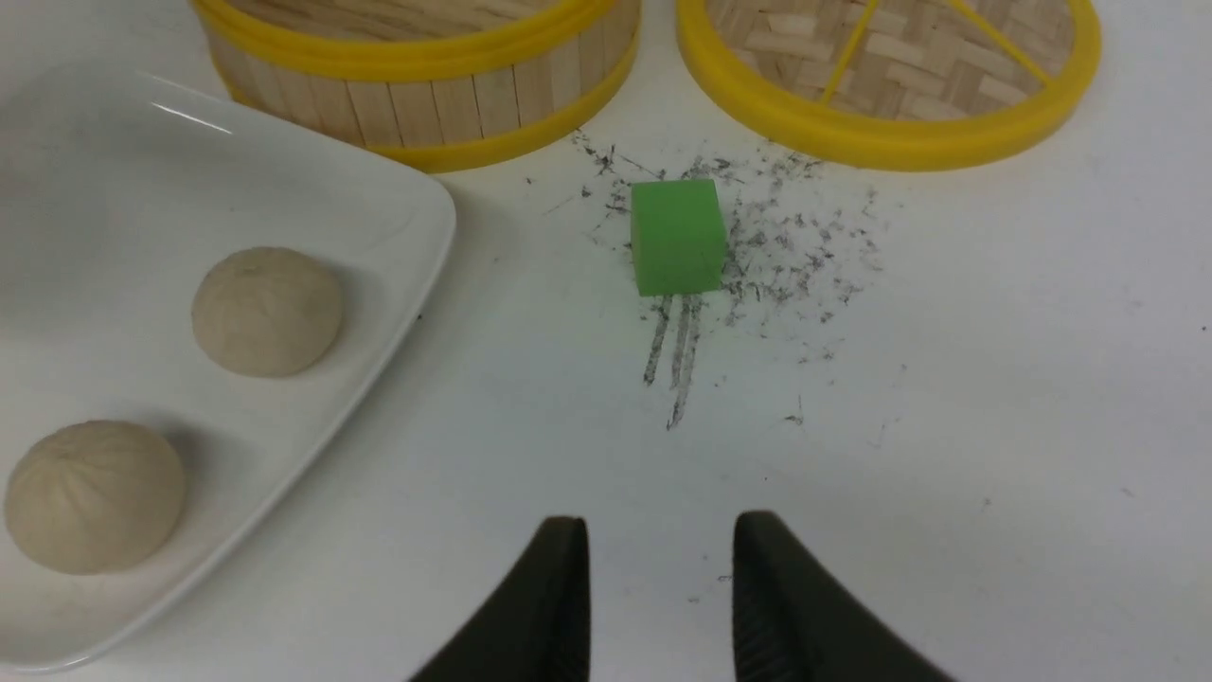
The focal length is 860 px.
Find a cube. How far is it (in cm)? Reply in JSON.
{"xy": [679, 238], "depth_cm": 33.9}
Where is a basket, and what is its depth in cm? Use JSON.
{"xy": [448, 83], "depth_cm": 36.8}
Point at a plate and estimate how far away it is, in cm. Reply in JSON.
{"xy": [157, 178], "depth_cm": 39.3}
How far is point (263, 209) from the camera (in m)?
0.38
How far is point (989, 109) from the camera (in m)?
0.41
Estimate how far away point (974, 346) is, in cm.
35.0
